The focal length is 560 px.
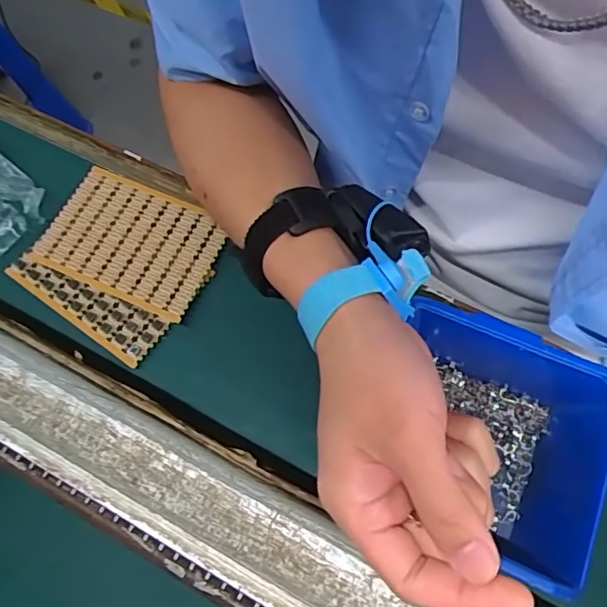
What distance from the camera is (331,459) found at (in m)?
0.24

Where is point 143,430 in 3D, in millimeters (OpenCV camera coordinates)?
(-85, 68, 298)

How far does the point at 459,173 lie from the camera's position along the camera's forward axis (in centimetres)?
36.4

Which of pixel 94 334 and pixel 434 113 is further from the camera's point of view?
pixel 94 334

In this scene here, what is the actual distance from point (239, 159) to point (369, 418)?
7.52 inches

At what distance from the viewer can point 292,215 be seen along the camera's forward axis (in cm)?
30.6

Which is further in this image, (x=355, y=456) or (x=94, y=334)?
(x=94, y=334)

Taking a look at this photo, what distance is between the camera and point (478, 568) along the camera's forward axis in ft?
0.69

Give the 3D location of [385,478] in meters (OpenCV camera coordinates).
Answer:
(0.034, 0.072, 0.231)

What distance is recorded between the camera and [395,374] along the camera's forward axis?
0.23 meters

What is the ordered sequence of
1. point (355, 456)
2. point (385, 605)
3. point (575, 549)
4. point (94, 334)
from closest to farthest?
point (355, 456)
point (385, 605)
point (575, 549)
point (94, 334)

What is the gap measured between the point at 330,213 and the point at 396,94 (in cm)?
7.5

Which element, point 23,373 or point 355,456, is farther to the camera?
point 23,373

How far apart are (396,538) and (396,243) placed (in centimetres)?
15.5

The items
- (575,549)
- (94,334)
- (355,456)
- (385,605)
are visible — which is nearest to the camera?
(355,456)

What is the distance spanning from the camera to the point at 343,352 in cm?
25.2

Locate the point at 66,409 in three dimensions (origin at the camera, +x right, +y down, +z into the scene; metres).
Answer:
(-0.129, 0.058, 0.304)

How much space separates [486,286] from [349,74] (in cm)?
19.6

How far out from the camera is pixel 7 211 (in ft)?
1.34

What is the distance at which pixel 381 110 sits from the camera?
321 mm

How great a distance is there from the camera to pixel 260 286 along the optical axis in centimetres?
32.1

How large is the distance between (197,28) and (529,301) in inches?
11.59

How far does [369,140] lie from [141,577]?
0.35 meters
